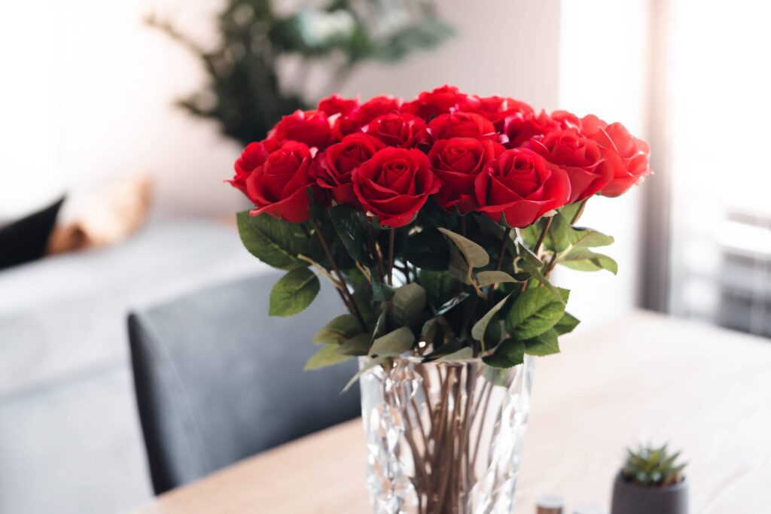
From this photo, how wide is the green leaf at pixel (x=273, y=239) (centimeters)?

4.0 centimeters

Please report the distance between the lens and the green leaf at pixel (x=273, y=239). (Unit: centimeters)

114.4 centimeters

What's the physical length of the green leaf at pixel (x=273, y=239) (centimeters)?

7.3 centimeters

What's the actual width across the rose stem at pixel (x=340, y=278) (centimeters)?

0.5 centimeters

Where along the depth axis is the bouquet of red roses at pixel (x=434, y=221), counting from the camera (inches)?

43.4 inches

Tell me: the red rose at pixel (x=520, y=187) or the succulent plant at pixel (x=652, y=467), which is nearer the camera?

The red rose

